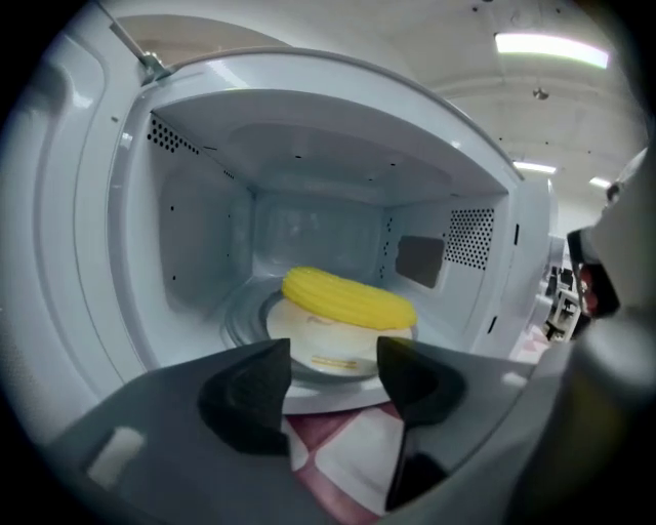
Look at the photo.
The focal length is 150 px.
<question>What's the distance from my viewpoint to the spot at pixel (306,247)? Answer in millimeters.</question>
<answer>329 mm</answer>
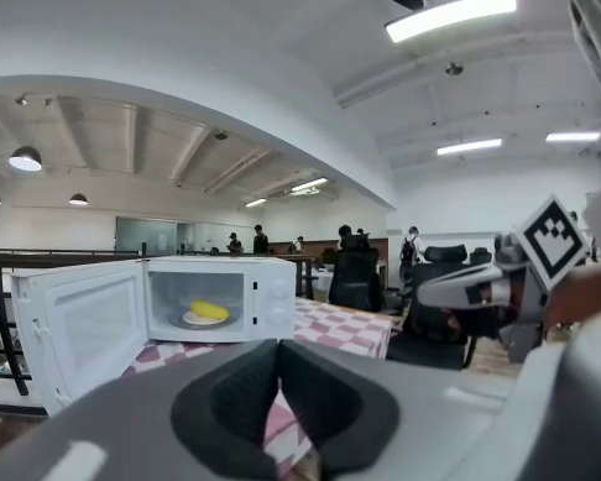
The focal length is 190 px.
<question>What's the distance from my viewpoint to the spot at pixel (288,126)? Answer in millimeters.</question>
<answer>1862 mm</answer>
